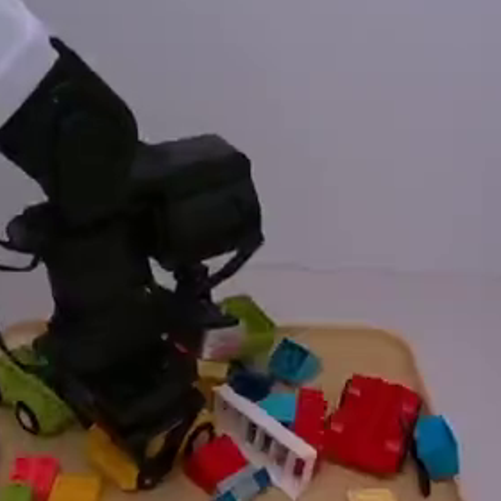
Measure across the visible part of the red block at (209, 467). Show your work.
Physical size ≈ 3.8 cm
Edge pixels: (194, 480), (235, 446)
Size in pixels = √((235 − 194)² + (480 − 446)²) = 53 px
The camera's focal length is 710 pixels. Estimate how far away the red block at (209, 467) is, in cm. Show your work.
Distance = focal length × physical size / size in pixels = 710 × 3.8 / 53 = 50.9 cm
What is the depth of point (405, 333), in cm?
67.9
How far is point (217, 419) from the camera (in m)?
0.553
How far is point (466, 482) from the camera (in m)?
0.525
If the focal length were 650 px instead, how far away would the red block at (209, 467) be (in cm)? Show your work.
Distance = focal length × physical size / size in pixels = 650 × 3.8 / 53 = 46.6 cm
